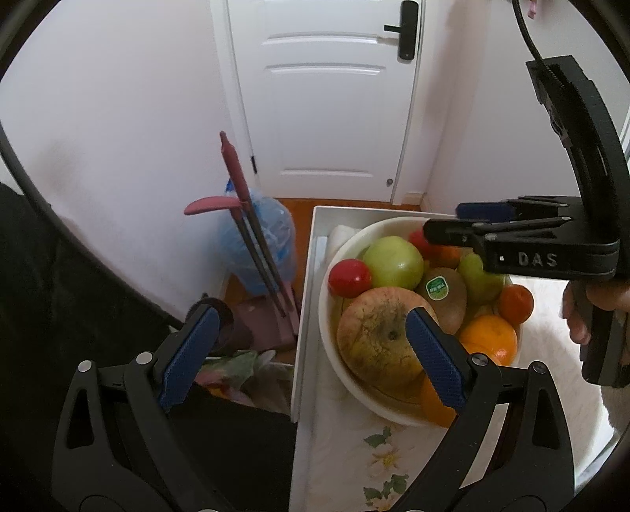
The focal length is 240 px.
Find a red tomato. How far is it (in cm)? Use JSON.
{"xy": [349, 278], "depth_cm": 17.3}
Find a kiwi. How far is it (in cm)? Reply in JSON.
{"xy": [445, 295], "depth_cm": 16.9}
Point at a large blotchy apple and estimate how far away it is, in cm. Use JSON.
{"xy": [378, 339], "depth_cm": 13.4}
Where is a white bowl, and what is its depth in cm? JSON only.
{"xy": [327, 299], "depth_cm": 18.1}
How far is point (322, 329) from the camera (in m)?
0.17
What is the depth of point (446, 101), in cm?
81.9
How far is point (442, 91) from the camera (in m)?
0.79
